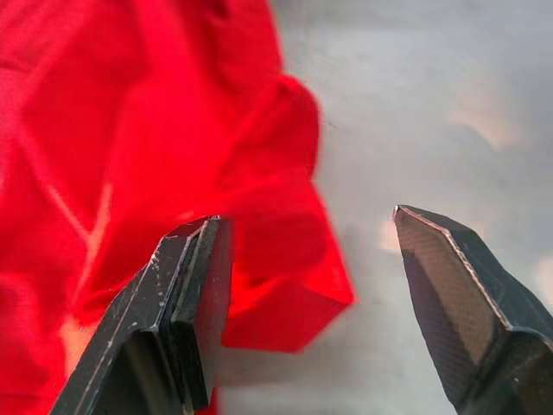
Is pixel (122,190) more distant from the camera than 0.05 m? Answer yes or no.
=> Yes.
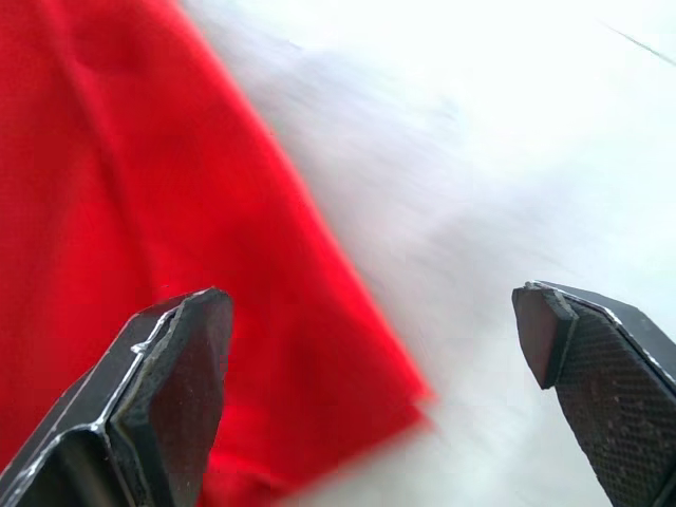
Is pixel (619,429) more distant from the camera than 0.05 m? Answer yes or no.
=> Yes.
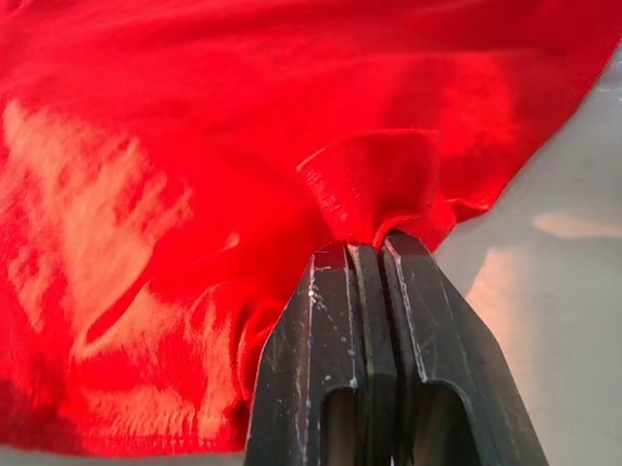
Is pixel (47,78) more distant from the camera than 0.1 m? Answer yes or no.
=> Yes.
